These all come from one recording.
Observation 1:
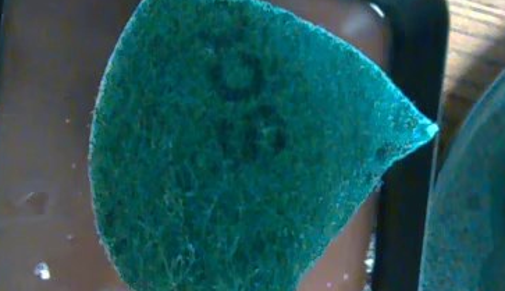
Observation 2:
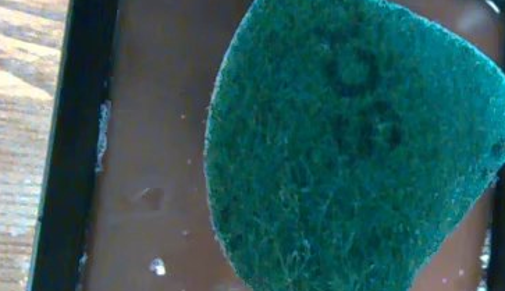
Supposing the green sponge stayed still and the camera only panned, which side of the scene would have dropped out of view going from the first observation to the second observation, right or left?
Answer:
Right
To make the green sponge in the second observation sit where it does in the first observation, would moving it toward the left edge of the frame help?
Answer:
Yes
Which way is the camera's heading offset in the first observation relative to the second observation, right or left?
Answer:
Right
